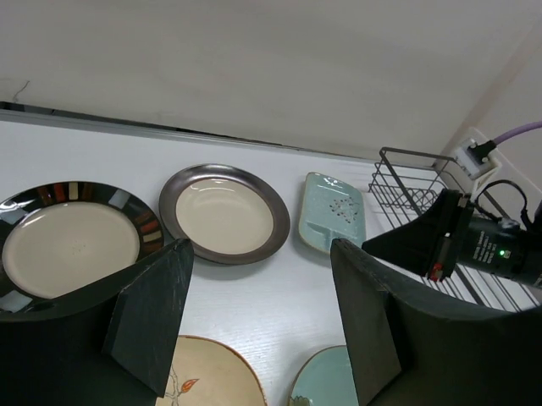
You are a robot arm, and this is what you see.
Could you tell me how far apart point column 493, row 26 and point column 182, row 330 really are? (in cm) approximately 88.3 cm
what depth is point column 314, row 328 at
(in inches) approximately 19.0 in
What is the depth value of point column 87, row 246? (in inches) approximately 17.6 in
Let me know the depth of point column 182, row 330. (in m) approximately 0.420 m
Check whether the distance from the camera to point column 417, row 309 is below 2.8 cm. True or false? false
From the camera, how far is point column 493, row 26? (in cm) approximately 73.2 cm
